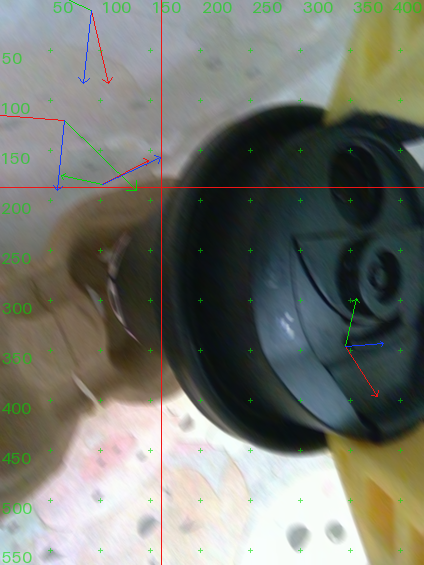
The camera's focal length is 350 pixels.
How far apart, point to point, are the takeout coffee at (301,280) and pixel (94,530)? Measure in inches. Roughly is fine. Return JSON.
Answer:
{"answer_in": 5}
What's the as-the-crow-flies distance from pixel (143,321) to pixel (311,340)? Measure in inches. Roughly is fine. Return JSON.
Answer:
{"answer_in": 2}
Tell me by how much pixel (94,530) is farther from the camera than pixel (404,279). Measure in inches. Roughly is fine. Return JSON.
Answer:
{"answer_in": 2}
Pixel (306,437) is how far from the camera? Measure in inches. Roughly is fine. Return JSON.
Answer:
{"answer_in": 3}
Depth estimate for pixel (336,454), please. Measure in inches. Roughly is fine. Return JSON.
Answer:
{"answer_in": 3}
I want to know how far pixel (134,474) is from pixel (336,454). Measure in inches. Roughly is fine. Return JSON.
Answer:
{"answer_in": 4}
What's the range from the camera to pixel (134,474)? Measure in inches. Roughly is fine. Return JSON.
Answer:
{"answer_in": 5}
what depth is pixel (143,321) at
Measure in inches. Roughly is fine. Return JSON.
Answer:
{"answer_in": 4}
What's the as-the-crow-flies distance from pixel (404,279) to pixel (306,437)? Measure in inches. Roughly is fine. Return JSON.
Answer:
{"answer_in": 2}
